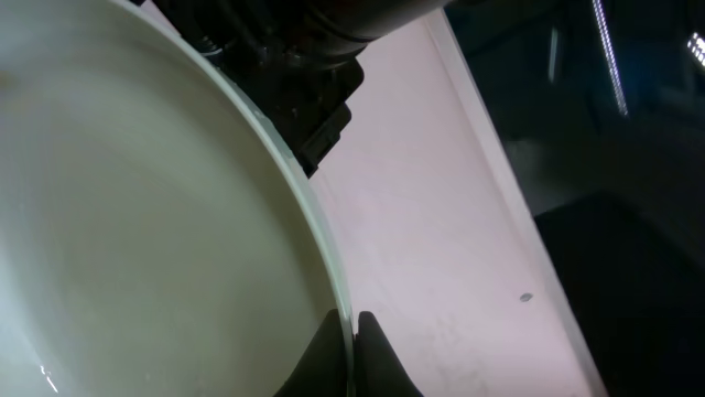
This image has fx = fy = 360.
I'd like the distance from the camera to the spot at pixel 685,161.
A: 26 inches B: 41 inches
Answer:
B: 41 inches
The spot at pixel 553,240 is how far from the spot at pixel 41,167?
A: 28 inches B: 49 inches
Answer:
B: 49 inches
How much farther into the scene does the spot at pixel 604,68 lie than the spot at pixel 41,167?
A: 20 inches B: 39 inches
Answer:
B: 39 inches
Is the spot at pixel 205,381 further back in the scene than the spot at pixel 424,94?
A: No B: Yes
Answer:
A: No
distance camera the spot at pixel 227,376
A: 9 inches B: 5 inches C: 3 inches D: 1 inch
Answer:
B: 5 inches
Where along the depth axis is the spot at pixel 553,240, counting from the camera?
A: 44 inches B: 92 inches C: 196 inches D: 416 inches
Answer:
A: 44 inches
